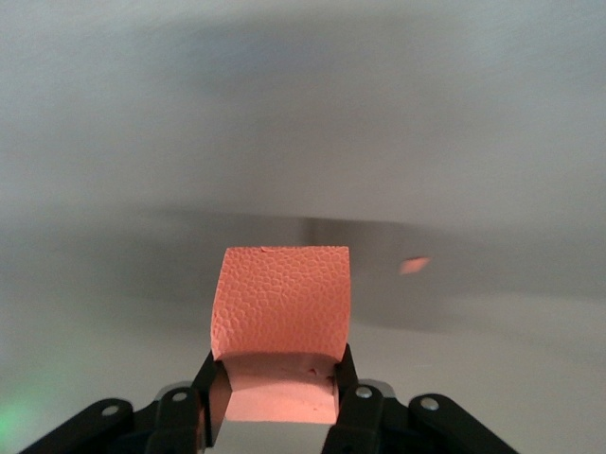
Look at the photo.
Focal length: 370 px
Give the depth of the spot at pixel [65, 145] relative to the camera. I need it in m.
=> 0.257 meters
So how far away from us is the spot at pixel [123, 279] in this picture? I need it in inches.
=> 12.1 inches
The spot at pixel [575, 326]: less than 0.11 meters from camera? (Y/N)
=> N
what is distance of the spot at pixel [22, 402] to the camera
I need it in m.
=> 0.455 meters
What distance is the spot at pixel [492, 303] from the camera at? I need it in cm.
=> 23.5 centimeters
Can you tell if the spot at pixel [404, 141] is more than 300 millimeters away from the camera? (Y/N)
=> N
